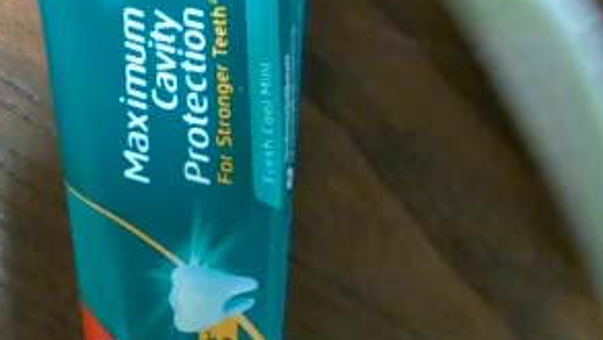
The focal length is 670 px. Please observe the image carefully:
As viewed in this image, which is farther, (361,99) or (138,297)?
(361,99)

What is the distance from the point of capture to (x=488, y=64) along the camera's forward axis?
9.7 centimetres

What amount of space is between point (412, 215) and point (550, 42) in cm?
2.9

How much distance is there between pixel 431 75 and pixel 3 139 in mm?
57

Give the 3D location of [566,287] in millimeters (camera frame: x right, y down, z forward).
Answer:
(37, 17, 104)

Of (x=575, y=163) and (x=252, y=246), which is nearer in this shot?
(x=252, y=246)

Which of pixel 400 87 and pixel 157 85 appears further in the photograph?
pixel 400 87

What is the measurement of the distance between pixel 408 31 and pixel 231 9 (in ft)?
0.12

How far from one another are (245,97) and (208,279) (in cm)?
1.8

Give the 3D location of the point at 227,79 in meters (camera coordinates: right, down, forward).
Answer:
(-0.007, -0.009, 0.065)

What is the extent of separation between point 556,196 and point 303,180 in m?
0.04

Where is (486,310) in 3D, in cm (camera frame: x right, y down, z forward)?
(2.6, 2.0, 10.1)

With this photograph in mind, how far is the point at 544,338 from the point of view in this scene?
104 millimetres

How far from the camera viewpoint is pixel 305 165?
0.302 ft

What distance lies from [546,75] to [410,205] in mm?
25

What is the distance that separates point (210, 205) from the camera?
0.07 metres

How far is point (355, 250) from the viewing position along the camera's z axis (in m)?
0.10

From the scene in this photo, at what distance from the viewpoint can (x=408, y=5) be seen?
9.3cm

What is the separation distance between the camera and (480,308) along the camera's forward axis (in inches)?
3.98

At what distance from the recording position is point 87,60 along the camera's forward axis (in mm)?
63

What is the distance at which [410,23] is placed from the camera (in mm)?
93
